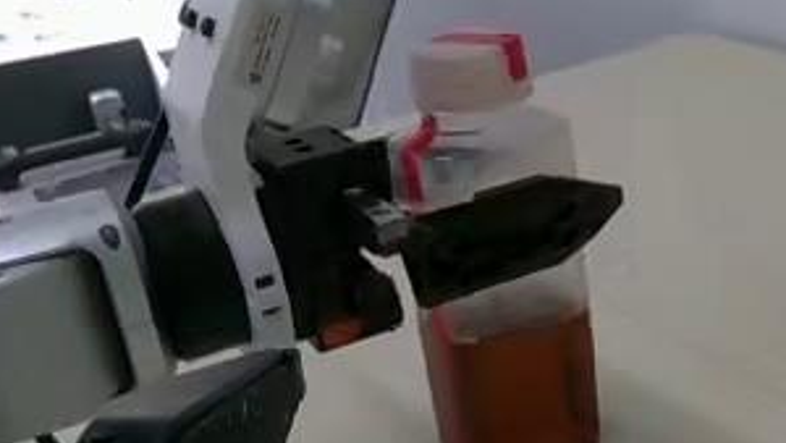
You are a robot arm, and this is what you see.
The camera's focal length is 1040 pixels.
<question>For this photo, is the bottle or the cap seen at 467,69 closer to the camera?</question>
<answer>The cap, it seems.</answer>
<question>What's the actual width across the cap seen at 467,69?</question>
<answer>That'd be about 24 mm.</answer>
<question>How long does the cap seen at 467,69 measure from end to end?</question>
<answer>That's around 34 mm.</answer>
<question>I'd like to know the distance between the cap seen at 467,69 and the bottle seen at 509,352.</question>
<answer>97 mm or so.</answer>
